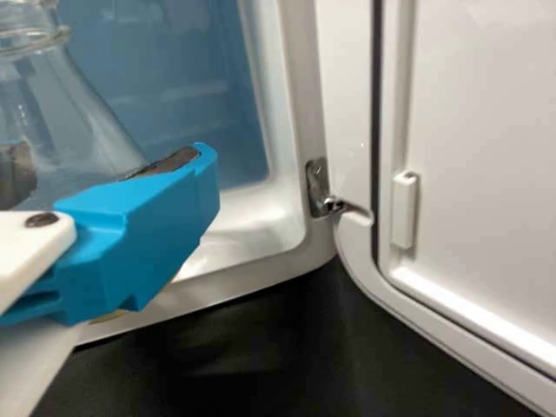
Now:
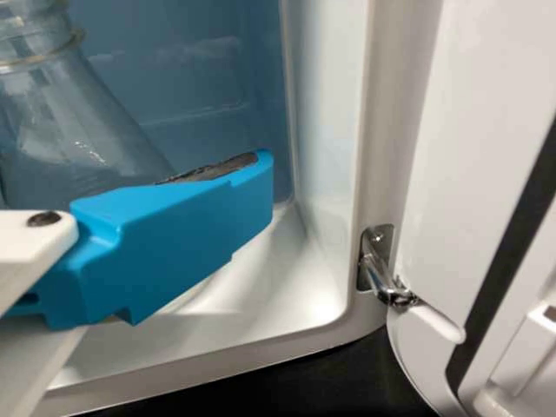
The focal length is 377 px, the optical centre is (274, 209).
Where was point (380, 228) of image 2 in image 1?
[317, 163]
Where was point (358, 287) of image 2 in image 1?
[312, 215]
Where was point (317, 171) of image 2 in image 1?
[277, 139]
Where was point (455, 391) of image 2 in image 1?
[379, 267]
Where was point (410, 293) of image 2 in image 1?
[340, 200]
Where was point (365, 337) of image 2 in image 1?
[326, 265]
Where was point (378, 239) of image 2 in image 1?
[318, 171]
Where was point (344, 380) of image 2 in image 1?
[312, 291]
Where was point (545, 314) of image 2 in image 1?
[404, 176]
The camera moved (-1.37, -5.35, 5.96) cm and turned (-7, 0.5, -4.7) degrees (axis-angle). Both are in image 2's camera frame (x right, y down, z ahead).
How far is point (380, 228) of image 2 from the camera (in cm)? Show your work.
Same point in image 1: (317, 163)
Lens distortion: small
Without the rotation = (317, 163) rotated by (7, -0.5, 4.7) degrees = (320, 119)
Shift in y = 119 − 228 = -109 px
Pixels from centre = 119 − 209 = -90 px
Depth = (focal length × move down − pixels from centre × move ahead) ÷ shift = (377 × (-5.35) − (-90) × 5.96) ÷ (-109) = (-2016.95 − (-536.4)) ÷ (-109) = -1480.55 ÷ (-109) = 13.6 cm
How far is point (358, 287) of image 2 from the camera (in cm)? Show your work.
Same point in image 1: (312, 215)
Lens distortion: small
Without the rotation = (312, 215) rotated by (7, -0.5, 4.7) degrees = (310, 172)
Shift in y = 172 − 287 = -115 px
Pixels from centre = 172 − 209 = -37 px
Depth = (focal length × move down − pixels from centre × move ahead) ÷ shift = (377 × (-5.35) − (-37) × 5.96) ÷ (-115) = (-2016.95 − (-220.52)) ÷ (-115) = -1796.43 ÷ (-115) = 15.6 cm
